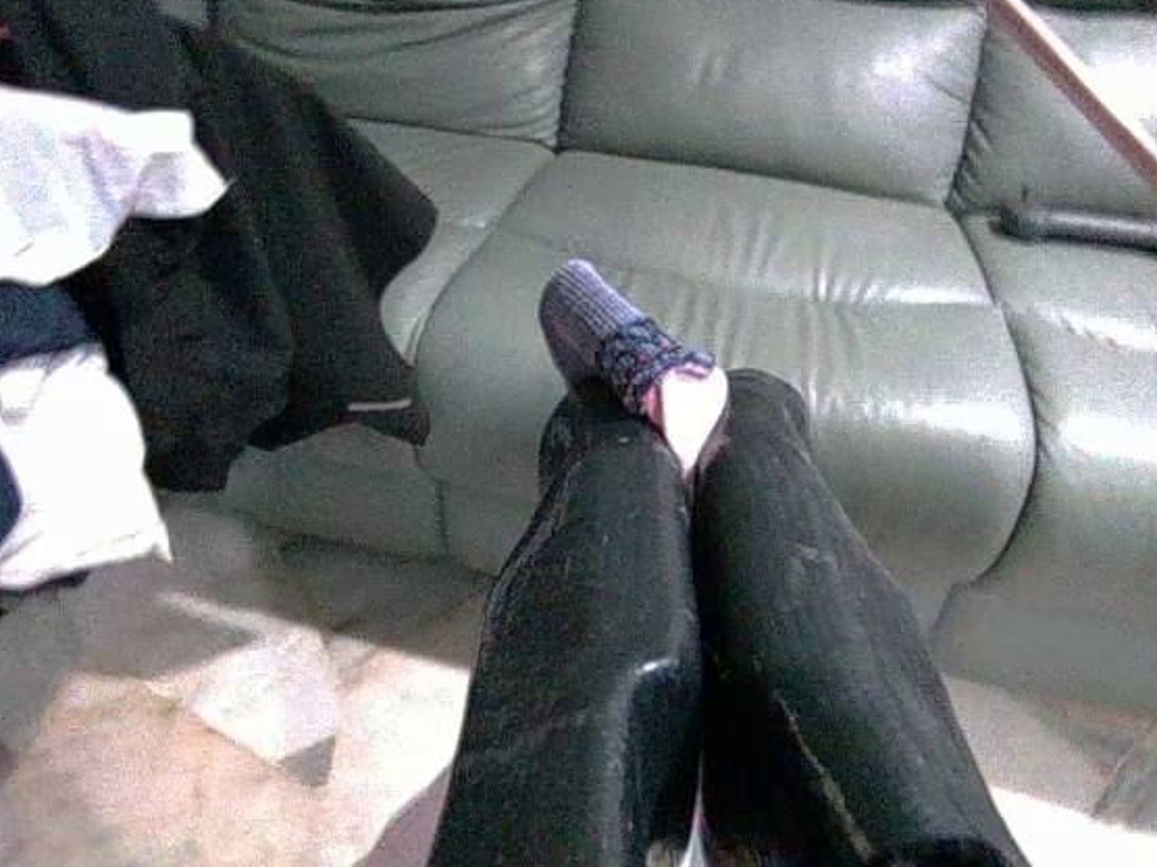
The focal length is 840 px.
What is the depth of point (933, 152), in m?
1.024
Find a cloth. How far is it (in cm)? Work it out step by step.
Position in the image: (48, 169)
Edges: (81, 100), (81, 267)
Span in the image = 267 − 100 = 167 px
Physical span ≈ 7.7 cm
Depth = focal length × physical span / span in the image = 840 × 7.7 / 167 = 38.7 cm
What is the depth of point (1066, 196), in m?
0.992
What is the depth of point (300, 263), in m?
0.533
